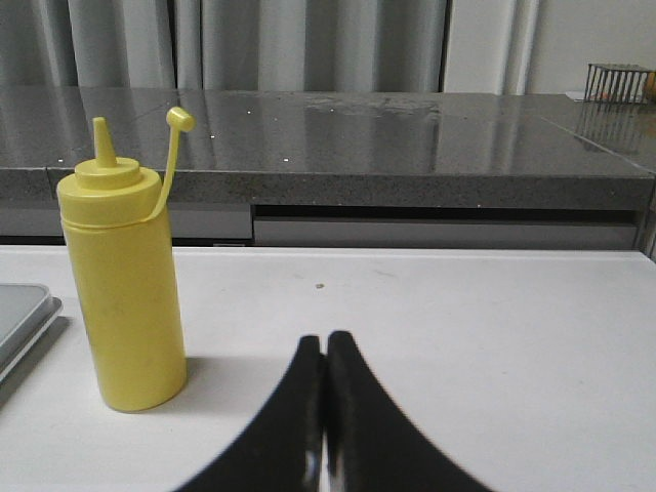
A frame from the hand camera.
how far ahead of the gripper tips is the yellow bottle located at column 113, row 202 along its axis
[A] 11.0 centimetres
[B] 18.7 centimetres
[B]
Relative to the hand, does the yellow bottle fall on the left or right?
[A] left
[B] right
[A]
